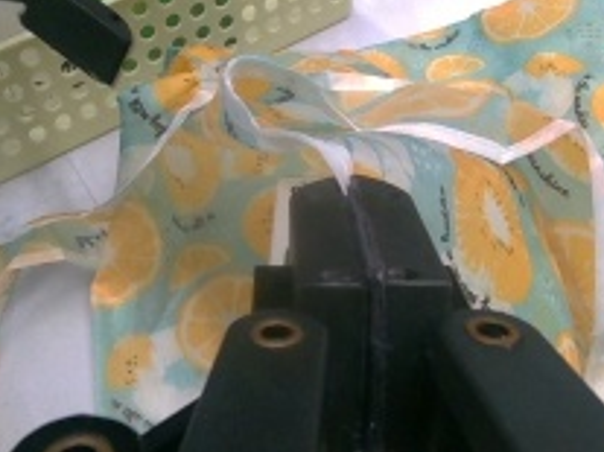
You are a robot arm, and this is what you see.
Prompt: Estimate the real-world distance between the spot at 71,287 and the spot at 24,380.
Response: 4.8 cm

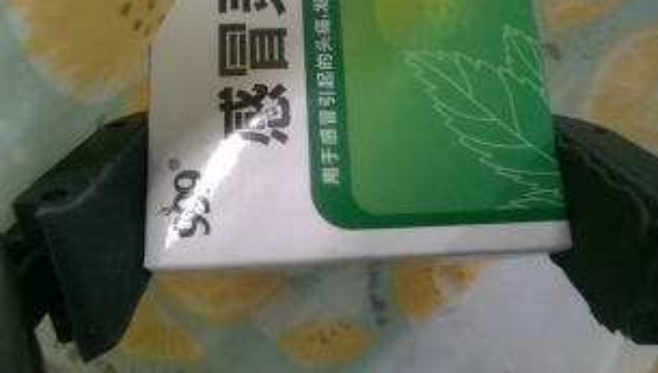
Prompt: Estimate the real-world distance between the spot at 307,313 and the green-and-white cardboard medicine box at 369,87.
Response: 10.4 cm

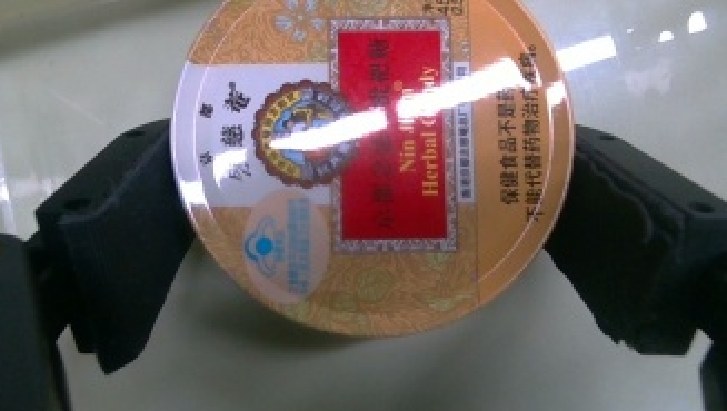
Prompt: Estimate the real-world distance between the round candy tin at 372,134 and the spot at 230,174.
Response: 2.3 cm

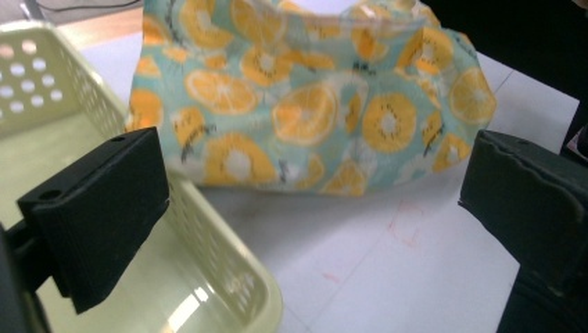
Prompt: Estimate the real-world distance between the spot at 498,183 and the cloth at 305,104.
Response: 17.3 cm

